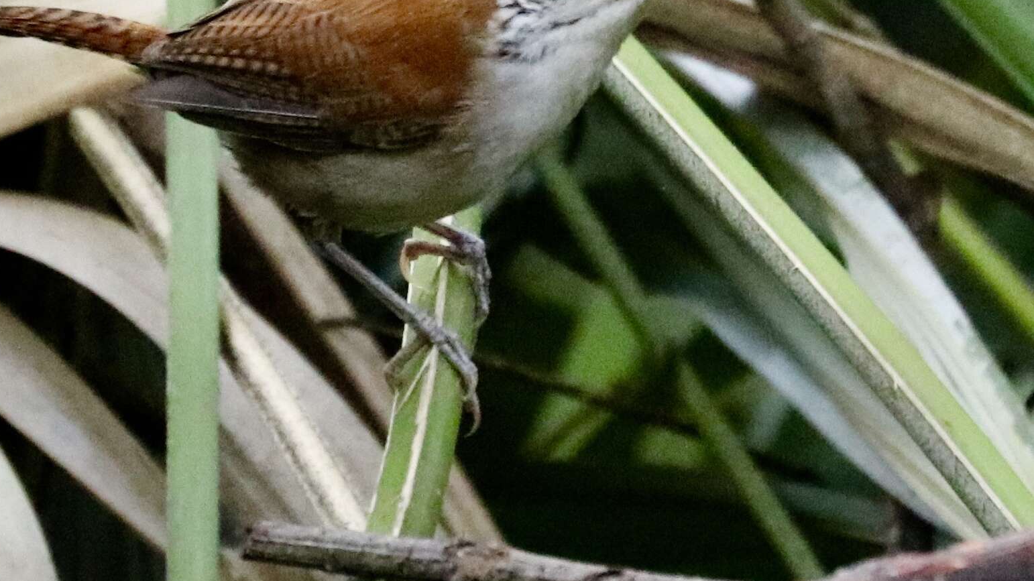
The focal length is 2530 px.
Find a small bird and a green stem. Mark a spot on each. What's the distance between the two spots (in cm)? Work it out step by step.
Small bird: at (395, 82), depth ≈ 46.7 cm
Green stem: at (688, 378), depth ≈ 50.3 cm
Gap across the image ≈ 8.3 cm
Depth gap = 50.3 − 46.7 = 3.6 cm
Straight-line distance = √(gap across the image² + depth gap²) = √(8.3² + 3.6²) = 9.0 cm
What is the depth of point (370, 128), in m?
0.468
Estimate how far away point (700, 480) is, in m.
0.515
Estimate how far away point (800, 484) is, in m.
0.518
